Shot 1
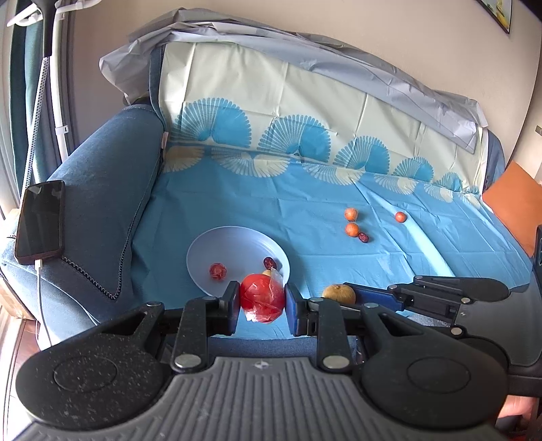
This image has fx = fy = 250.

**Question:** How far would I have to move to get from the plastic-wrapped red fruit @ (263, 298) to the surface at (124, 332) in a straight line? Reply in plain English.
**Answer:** Roughly 7.7cm in a straight line.

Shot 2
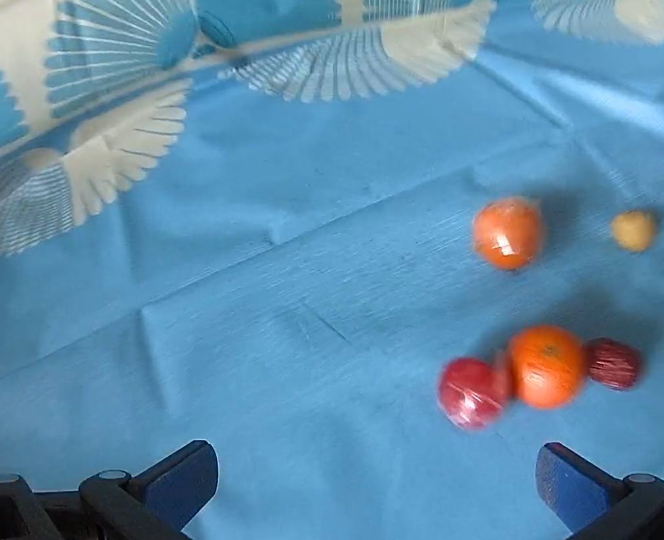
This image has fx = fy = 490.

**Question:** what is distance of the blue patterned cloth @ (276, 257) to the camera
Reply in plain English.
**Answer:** Depth: 27.6cm.

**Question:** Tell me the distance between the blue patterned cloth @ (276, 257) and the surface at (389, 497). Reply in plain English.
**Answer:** Estimated: 14.6cm.

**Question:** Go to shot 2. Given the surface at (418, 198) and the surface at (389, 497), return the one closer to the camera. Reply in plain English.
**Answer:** The surface at (389, 497) is closer to the camera.

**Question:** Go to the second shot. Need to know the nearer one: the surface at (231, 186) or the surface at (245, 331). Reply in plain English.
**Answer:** The nearer one is the surface at (245, 331).

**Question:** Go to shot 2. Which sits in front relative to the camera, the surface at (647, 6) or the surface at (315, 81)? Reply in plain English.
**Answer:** It looks like the surface at (315, 81) is nearer.

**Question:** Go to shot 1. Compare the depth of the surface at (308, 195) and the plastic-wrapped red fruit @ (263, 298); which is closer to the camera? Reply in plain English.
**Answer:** Going with the plastic-wrapped red fruit @ (263, 298).

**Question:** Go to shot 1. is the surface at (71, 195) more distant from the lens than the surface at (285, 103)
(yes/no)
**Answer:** no

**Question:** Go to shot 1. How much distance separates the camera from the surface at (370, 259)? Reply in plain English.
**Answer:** Close to 57.5cm.

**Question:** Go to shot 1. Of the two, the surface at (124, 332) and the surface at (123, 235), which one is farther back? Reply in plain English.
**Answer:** I'd go with the surface at (123, 235).

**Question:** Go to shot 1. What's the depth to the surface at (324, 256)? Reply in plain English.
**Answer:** Depth: 55.6cm.

